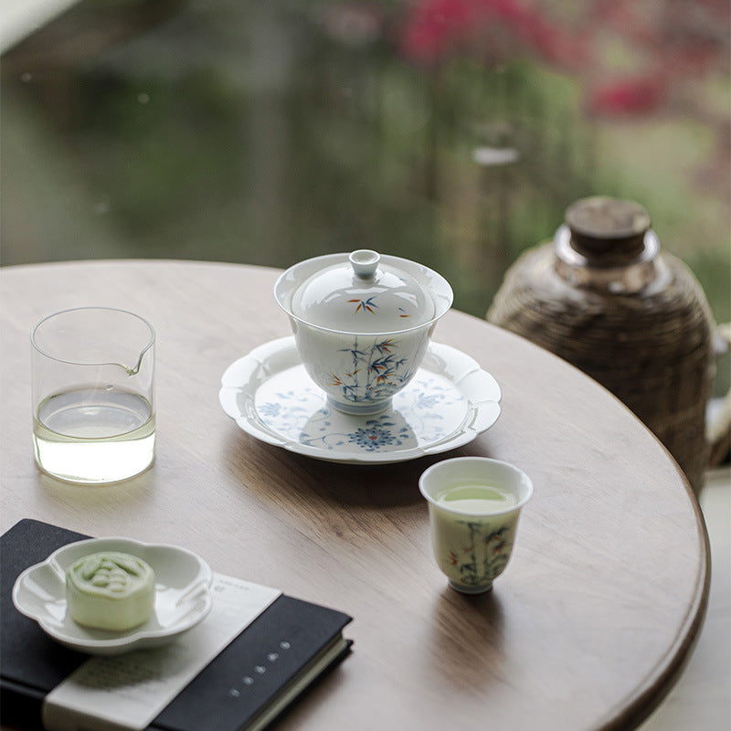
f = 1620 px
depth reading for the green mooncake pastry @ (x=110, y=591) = 77.2 centimeters
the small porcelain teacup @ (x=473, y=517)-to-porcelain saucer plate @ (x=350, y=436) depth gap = 14.0 centimeters
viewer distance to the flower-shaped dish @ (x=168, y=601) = 80.3 centimeters
